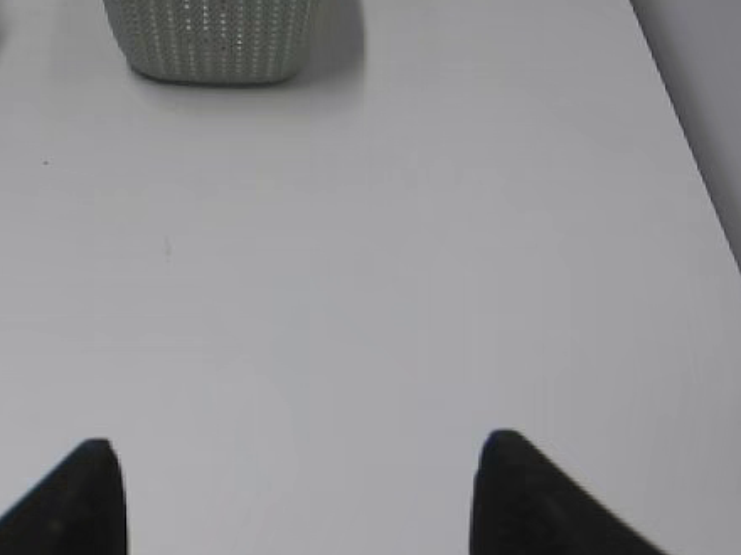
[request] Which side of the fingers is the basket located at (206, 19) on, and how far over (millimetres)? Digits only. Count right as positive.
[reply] -51
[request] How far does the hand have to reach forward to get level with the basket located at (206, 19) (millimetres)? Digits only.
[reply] 427
